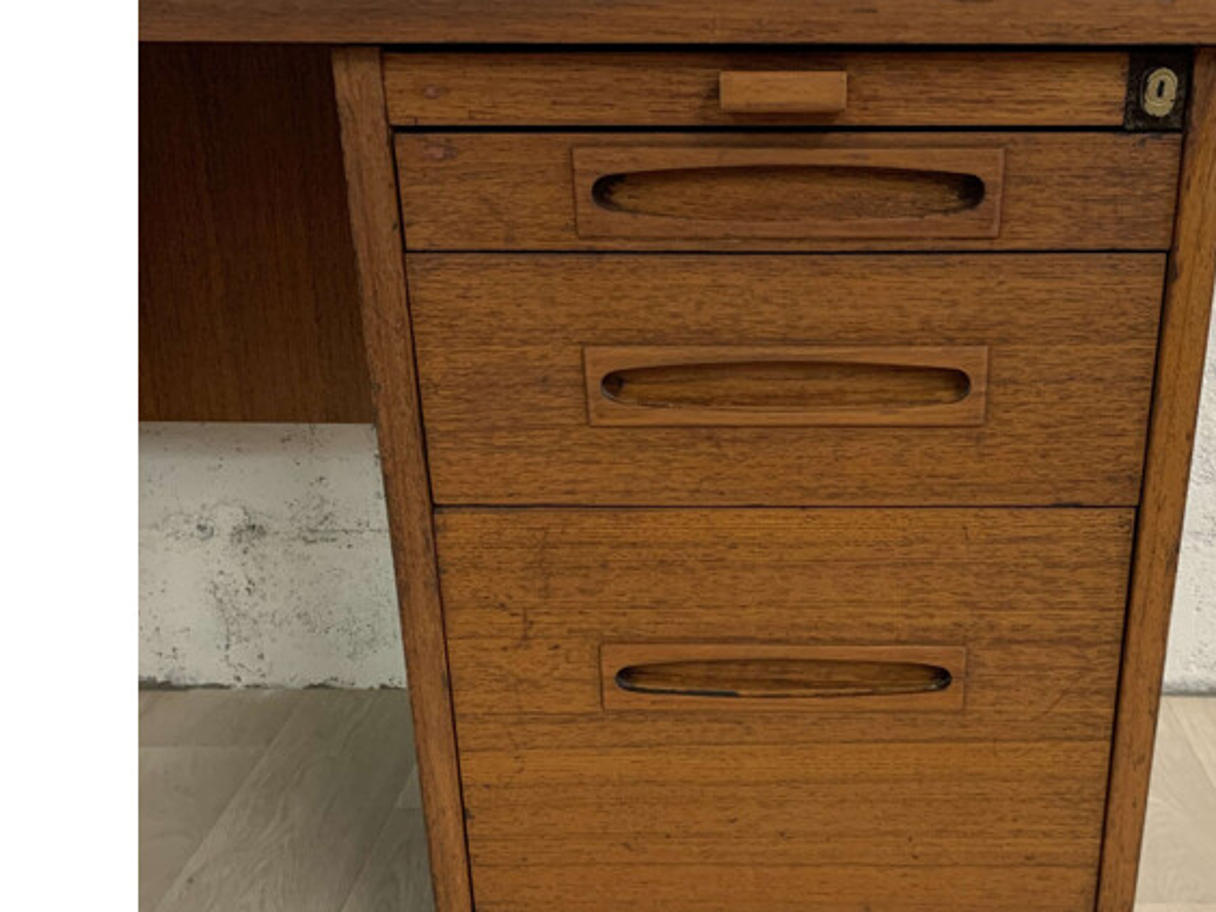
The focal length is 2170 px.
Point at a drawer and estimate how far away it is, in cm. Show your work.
Pixel: (785, 189)
Opposite edges: (402, 189), (1173, 189)
Span in the image = 1173 - 402 = 771 px
Actual span ≈ 41.0 cm
Distance from the camera = focal length × actual span / span in the image = 2170 × 41.0 / 771 = 115.4 cm
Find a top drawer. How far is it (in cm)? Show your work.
Pixel: (761, 89)
Opposite edges: (385, 89), (1124, 89)
Span in the image = 1124 - 385 = 739 px
Actual span ≈ 38.7 cm
Distance from the camera = focal length × actual span / span in the image = 2170 × 38.7 / 739 = 113.6 cm
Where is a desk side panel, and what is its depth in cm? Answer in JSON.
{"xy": [407, 470], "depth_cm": 120.1}
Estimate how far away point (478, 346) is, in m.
1.177
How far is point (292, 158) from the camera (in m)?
1.584
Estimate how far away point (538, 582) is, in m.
1.226
